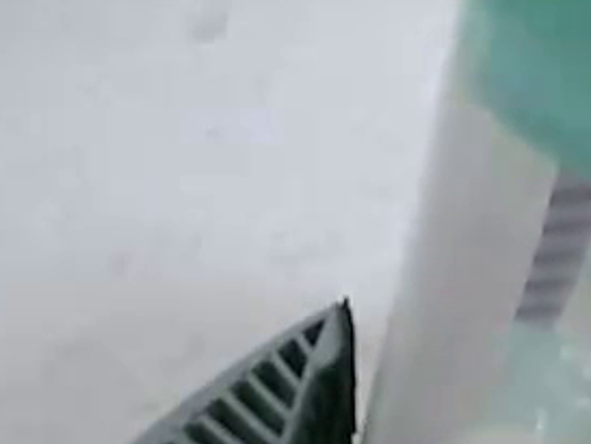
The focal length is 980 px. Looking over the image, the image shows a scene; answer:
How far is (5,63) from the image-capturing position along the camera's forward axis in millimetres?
369

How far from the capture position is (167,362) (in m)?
0.273

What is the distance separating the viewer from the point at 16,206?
31.8 cm

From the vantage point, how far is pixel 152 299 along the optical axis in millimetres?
289

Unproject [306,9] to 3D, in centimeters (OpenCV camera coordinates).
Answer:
(0.4, -8.4, 38.8)

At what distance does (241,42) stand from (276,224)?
9.8cm

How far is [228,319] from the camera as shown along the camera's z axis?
282 mm

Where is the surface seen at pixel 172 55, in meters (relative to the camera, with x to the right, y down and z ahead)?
(-0.045, -0.062, 0.370)

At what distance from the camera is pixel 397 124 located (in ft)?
1.115

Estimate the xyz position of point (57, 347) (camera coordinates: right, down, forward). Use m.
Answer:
(-0.064, 0.034, 0.279)

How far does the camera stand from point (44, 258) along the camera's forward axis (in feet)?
0.992

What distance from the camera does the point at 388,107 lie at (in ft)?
1.137

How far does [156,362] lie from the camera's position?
27.3cm
